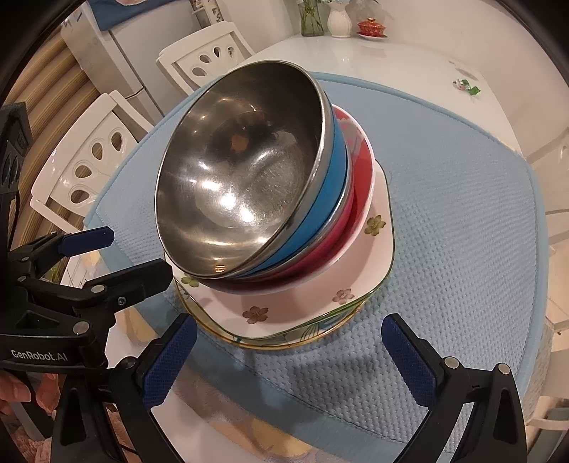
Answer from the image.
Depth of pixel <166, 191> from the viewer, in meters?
0.124 m
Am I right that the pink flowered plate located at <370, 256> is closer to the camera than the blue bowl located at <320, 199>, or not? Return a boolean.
false
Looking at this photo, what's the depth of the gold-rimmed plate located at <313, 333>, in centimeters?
15.0 cm
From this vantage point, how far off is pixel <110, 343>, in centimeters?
20.5 cm
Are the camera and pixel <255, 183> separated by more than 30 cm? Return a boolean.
false
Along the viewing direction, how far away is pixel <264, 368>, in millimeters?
168 mm
